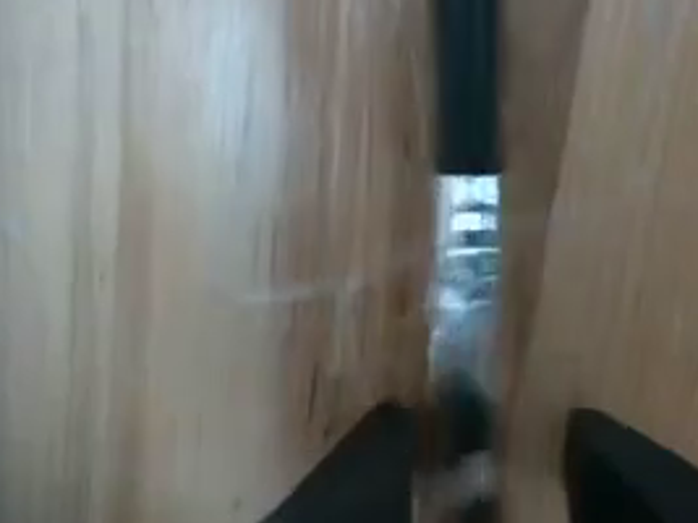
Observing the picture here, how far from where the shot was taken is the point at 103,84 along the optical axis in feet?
0.299

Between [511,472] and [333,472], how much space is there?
0.090 feet

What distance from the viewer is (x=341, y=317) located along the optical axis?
9.4 cm

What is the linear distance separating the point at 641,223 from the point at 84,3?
62 millimetres

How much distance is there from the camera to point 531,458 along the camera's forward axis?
0.095 m

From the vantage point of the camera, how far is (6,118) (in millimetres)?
93

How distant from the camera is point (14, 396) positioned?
3.94 inches

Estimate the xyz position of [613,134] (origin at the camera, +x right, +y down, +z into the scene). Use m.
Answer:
(0.027, -0.013, 0.086)

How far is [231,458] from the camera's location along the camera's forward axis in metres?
0.099

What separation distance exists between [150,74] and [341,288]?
0.030 meters

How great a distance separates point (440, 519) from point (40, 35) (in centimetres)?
6.8

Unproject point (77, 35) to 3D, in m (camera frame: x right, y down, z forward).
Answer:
(-0.027, -0.023, 0.090)

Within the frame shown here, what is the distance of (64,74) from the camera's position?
0.091m

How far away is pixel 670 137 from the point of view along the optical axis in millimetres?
86

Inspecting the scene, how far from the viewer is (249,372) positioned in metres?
0.096

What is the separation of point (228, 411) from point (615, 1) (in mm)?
61

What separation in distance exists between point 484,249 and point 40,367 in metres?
0.052

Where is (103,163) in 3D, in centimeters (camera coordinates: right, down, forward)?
(-2.6, -1.0, 9.3)
